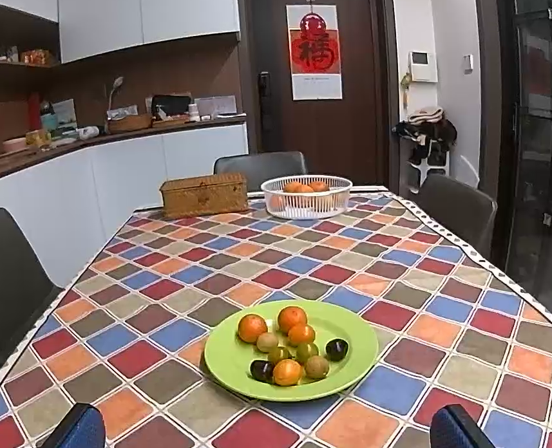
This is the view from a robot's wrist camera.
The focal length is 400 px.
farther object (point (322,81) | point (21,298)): point (322,81)
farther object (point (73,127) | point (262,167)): point (73,127)
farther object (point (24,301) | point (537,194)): point (537,194)
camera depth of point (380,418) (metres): 0.36
